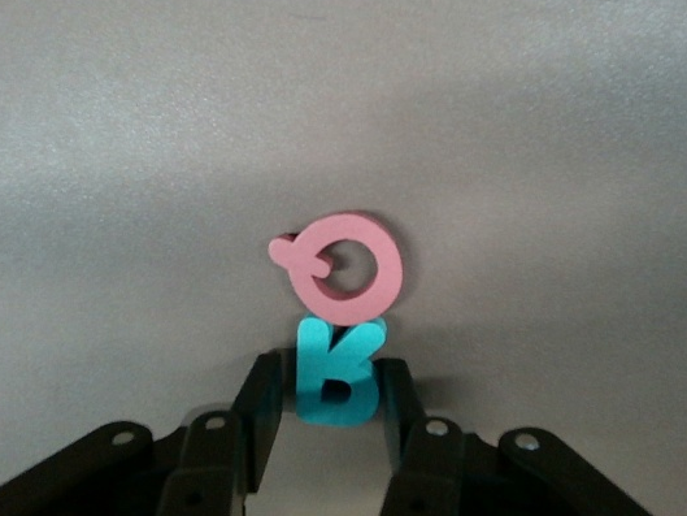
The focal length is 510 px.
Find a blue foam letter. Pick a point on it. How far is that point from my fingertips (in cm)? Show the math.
Where the fingertips would meet: pixel (330, 400), depth: about 16.4 cm
Blue foam letter: pixel (346, 363), depth: about 14.3 cm
Forward = object depth - fingertip depth = 14.3 - 16.4 = -2.1 cm
Right of the fingertips: about 0.6 cm
Down from the fingertips: about -1.9 cm
Total distance = sqrt(forward^2 + right^2 + down^2) = sqrt((-2.1)^2 + 0.6^2 + (-1.9)^2) = 2.9 cm
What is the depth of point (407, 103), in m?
0.14
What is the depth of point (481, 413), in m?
0.15
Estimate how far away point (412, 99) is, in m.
0.14
